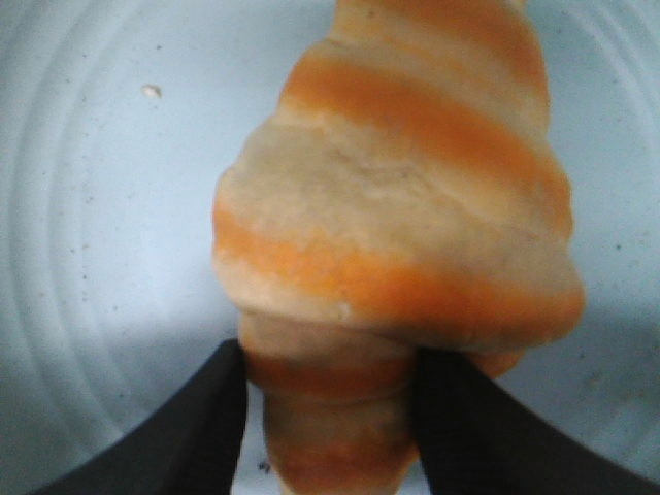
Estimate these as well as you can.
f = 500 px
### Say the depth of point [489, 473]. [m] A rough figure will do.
Around 0.07 m.

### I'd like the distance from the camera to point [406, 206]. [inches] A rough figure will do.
That's 4 in.

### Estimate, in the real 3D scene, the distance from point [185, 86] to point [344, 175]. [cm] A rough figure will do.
The distance is about 7 cm.

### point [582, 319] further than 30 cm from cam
No.

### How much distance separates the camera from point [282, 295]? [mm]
Point [282, 295] sits about 88 mm away.

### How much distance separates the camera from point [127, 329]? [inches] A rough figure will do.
Close to 5 in.

